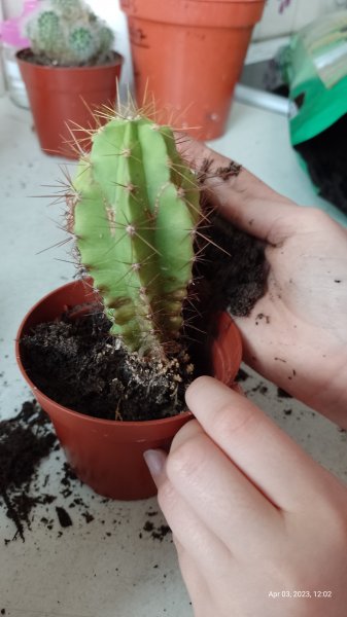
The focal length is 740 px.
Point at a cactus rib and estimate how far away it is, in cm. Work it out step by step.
Pixel: (137, 230)
Opposite edges: (129, 117), (147, 356)
Size in the image = √((147 − 129)² + (356 − 117)²) = 240 px
Actual size ≈ 7.9 cm
Depth = focal length × actual size ÷ size in the image = 740 × 7.9 ÷ 240 = 24.4 cm
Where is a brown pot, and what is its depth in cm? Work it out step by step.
Pixel: (108, 437)
Opposite edges: (88, 287), (125, 499)
Size in the image = √((125 − 88)² + (499 − 287)²) = 215 px
Actual size ≈ 8.1 cm
Depth = focal length × actual size ÷ size in the image = 740 × 8.1 ÷ 215 = 27.9 cm
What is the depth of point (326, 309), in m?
0.294
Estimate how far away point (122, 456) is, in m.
0.272
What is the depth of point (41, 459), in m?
0.308
